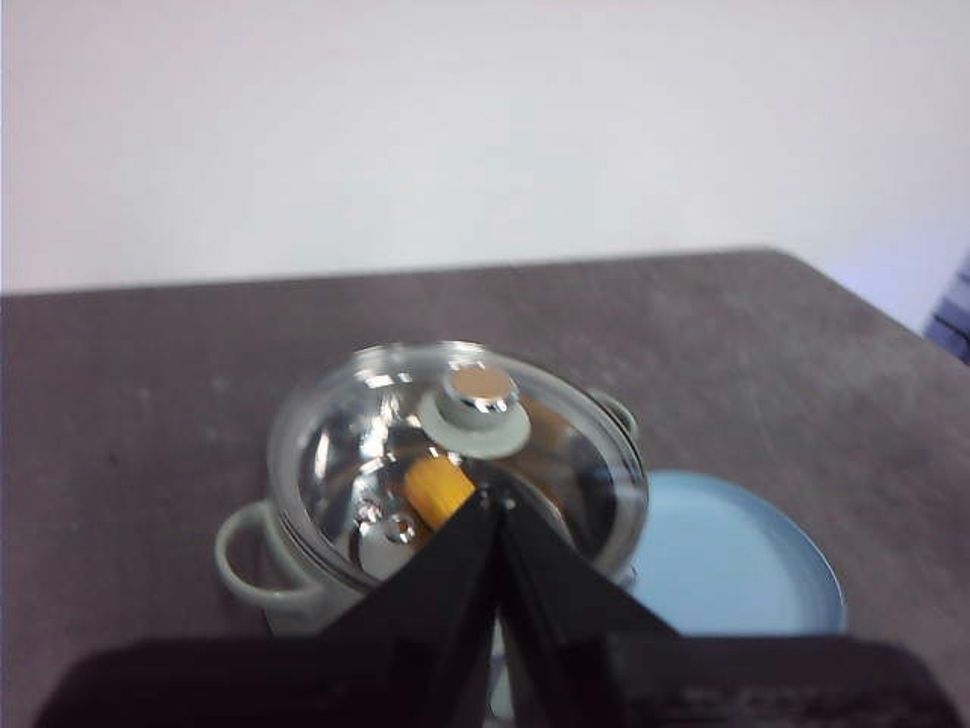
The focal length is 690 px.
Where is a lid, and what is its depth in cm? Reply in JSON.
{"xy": [463, 402], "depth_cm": 39.4}
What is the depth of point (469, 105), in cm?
81.9
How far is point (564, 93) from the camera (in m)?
0.86
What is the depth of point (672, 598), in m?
0.54
